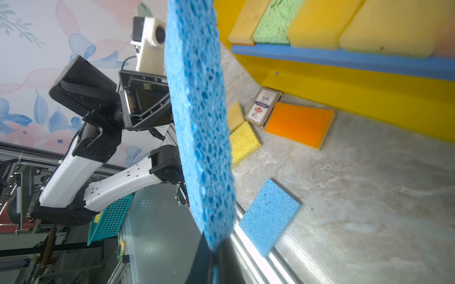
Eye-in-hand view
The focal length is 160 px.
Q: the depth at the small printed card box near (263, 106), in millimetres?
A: 389 mm
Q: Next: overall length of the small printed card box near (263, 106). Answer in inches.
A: 3.5 in
